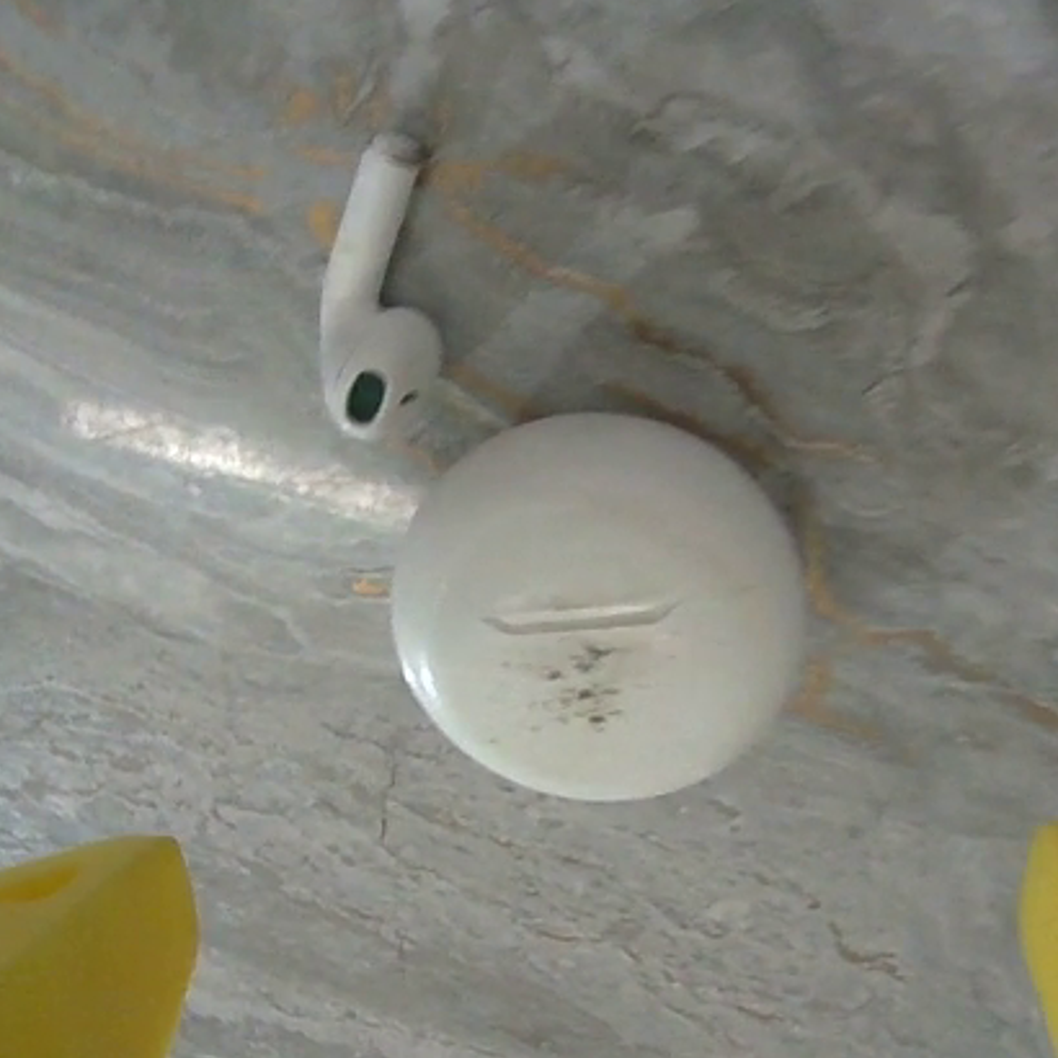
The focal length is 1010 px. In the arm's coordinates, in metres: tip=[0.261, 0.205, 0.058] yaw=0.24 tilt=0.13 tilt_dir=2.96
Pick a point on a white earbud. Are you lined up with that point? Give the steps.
White earbud: pixel (378, 352)
Going straight down, the gripper lands at: (631, 721)
Offset right in the image ≈ -0.027 m
Offset up in the image ≈ 0.043 m
Image right, in the arm's axes = (cos(yaw), sin(yaw)) = (cos(0.24), sin(0.24)) = (0.971, 0.238)
Image up, in the arm's axes = (-sin(yaw), cos(yaw)) = (-0.238, 0.971)
Move = offset right * image right + offset up * image up = -0.027 * (0.971, 0.238) + 0.043 * (-0.238, 0.971) = (-0.036, 0.035) m
Goal = tip + move = (0.261, 0.205) + (-0.036, 0.035) = (0.225, 0.240) m
Length of the move = sqrt((-0.036)^2 + 0.035^2) = 0.050 m
Lined up (within 0.02 m)? 0.050 >= 0.02, so no
